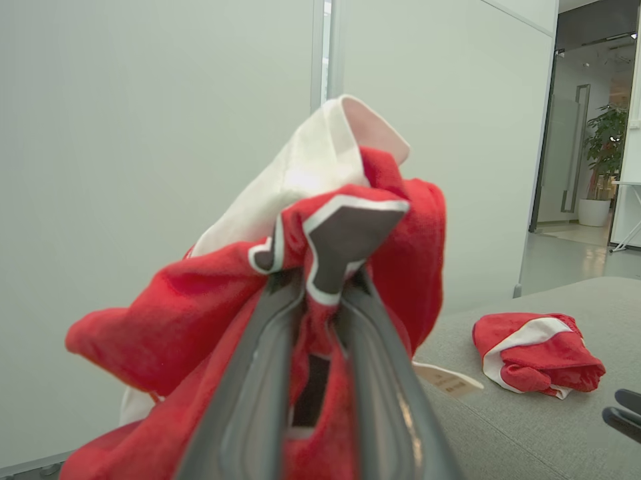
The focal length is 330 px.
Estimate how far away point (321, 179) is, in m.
0.09
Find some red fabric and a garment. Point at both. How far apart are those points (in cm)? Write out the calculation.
Red fabric: pixel (162, 342), depth ~ 9.8 cm
Garment: pixel (539, 359), depth ~ 45.8 cm
Difference in the image plane ~ 40.1 cm
Depth difference = 45.8 - 9.8 = 36.0 cm
Straight-line distance = sqrt(difference in the image plane**2 + depth difference**2) = sqrt(40.1**2 + 36.0**2) = 53.9 cm
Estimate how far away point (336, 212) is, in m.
0.07
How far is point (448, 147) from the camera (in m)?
1.02
